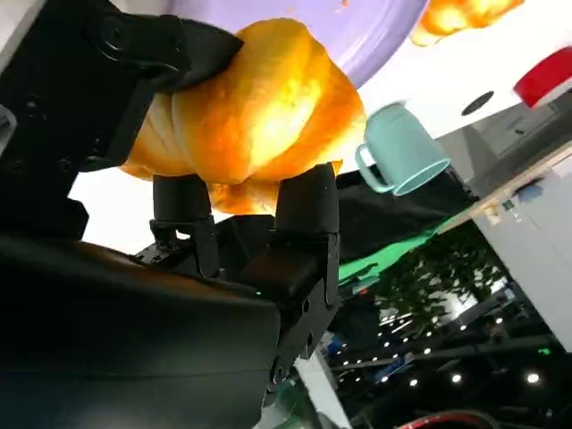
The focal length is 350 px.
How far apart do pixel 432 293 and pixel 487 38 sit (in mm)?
3877

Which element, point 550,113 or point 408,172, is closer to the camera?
point 408,172

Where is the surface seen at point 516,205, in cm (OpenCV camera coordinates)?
(132.3, -7.7, 199.9)

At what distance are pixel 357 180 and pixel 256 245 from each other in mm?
330

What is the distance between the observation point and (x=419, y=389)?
4355mm

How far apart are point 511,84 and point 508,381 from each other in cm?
462.2

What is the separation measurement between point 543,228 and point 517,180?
40.8 centimetres

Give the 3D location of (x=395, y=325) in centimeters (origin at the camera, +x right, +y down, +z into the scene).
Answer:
(129.5, 128.0, 415.1)

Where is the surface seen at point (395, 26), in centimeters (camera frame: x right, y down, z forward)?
(8.3, -14.7, 26.6)

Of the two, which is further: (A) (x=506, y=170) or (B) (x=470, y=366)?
(B) (x=470, y=366)

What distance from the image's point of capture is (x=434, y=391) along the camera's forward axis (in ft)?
14.127

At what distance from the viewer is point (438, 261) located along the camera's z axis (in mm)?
3833

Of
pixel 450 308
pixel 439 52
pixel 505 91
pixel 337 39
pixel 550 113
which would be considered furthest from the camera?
pixel 450 308

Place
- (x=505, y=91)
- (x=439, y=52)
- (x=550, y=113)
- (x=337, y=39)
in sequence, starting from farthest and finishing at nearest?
(x=550, y=113)
(x=505, y=91)
(x=439, y=52)
(x=337, y=39)

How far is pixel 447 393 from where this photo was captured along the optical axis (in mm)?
4265

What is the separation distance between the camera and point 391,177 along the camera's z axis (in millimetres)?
418

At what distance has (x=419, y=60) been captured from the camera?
36.3 centimetres

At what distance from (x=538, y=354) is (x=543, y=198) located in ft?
9.039

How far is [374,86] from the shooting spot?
14.46 inches

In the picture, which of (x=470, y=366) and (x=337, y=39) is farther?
(x=470, y=366)

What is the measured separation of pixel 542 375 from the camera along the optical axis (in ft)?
12.021

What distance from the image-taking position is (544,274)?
79.77 inches

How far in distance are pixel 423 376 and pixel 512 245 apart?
2900 mm
